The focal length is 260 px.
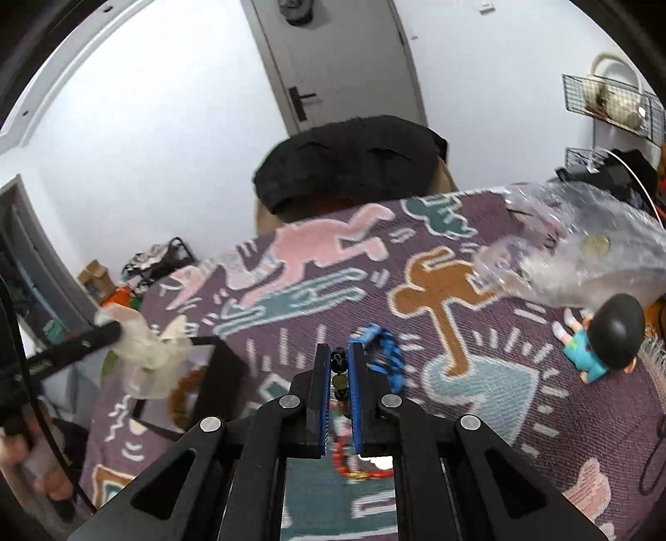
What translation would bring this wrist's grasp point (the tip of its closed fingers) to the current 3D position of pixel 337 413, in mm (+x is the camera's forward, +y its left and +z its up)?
(87, 1, -80)

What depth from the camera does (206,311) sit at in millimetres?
390

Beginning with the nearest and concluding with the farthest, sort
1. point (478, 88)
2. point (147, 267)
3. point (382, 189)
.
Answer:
point (382, 189)
point (478, 88)
point (147, 267)

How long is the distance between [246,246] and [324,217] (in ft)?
0.51

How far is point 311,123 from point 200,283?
132.9 centimetres

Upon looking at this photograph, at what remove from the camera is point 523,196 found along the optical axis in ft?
0.86

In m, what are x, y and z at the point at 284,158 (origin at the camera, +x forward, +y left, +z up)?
(0.592, 0.136, 0.330)

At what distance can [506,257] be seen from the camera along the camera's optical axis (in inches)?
10.36

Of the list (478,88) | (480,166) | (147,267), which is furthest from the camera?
(147,267)

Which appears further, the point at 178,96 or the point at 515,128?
the point at 178,96

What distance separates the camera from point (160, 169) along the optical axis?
132.7cm

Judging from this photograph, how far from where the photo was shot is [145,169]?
129.3cm

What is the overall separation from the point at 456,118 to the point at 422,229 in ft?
3.71

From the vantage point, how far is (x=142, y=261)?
1511mm

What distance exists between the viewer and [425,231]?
38.4cm

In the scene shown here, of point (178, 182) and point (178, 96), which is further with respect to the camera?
point (178, 182)

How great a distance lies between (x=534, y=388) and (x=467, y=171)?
134.0cm

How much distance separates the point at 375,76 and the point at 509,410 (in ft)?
5.62

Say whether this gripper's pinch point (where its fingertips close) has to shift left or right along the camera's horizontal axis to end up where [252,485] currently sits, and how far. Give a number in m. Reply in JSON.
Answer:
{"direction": "left", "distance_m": 0.019}

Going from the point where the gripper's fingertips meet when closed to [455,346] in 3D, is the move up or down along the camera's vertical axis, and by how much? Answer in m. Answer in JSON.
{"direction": "down", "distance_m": 0.023}

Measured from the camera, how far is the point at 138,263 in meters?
1.51

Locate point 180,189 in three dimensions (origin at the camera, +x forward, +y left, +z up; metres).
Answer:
(1.452, 1.094, 0.679)

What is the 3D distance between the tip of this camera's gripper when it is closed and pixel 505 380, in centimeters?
17.1

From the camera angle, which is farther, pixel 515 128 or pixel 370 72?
pixel 370 72

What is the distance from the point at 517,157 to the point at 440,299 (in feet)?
2.95

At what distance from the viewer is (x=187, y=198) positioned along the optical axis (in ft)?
4.94

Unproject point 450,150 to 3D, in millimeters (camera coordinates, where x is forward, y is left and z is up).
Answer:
(1245, -665, 800)
